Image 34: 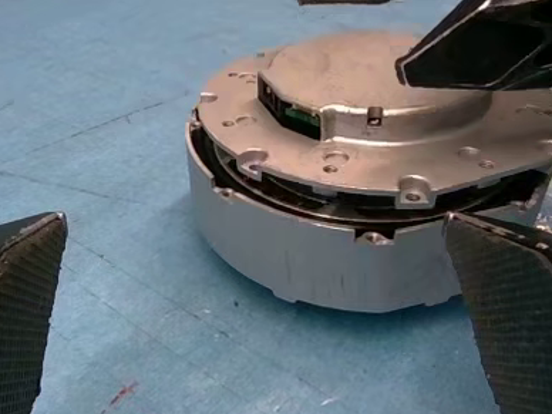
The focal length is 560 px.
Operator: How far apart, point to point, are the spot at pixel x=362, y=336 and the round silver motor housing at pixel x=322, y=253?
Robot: The estimated distance from the round silver motor housing at pixel x=322, y=253 to the spot at pixel x=362, y=336 is 2.7 cm.
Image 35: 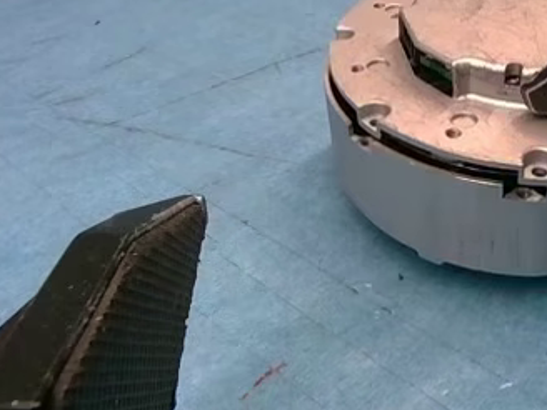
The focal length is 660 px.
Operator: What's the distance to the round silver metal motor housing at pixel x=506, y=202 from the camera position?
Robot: The distance between the camera and the round silver metal motor housing at pixel x=506, y=202 comes out to 12.0 cm.
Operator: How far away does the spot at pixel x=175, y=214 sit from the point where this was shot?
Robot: From the viewpoint of this photo, the spot at pixel x=175, y=214 is 9.6 cm away.
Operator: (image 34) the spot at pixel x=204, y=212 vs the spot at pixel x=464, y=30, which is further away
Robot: Comparing the spot at pixel x=204, y=212 with the spot at pixel x=464, y=30, the object at greater depth is the spot at pixel x=204, y=212.
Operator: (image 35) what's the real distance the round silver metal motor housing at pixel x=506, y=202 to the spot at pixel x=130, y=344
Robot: A string stretched from the round silver metal motor housing at pixel x=506, y=202 to the spot at pixel x=130, y=344 would measure 7.4 cm.
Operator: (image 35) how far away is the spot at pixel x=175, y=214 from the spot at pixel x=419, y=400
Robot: The 3D distance between the spot at pixel x=419, y=400 and the spot at pixel x=175, y=214 comes to 5.7 cm.
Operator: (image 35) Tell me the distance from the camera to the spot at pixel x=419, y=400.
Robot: Relative to the camera, the spot at pixel x=419, y=400 sits at a depth of 11.9 cm.
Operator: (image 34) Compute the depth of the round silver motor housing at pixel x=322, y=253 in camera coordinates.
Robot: The round silver motor housing at pixel x=322, y=253 sits 12.4 cm from the camera.
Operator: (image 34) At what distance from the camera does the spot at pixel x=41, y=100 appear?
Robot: The camera is separated from the spot at pixel x=41, y=100 by 23.6 cm.
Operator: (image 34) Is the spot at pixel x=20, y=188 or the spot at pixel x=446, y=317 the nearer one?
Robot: In the comparison between the spot at pixel x=20, y=188 and the spot at pixel x=446, y=317, the closer to the camera is the spot at pixel x=446, y=317.
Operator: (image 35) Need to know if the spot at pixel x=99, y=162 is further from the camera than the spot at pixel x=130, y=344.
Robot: yes
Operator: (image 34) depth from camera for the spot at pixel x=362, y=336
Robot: The distance between the camera and the spot at pixel x=362, y=336 comes out to 13.8 cm.
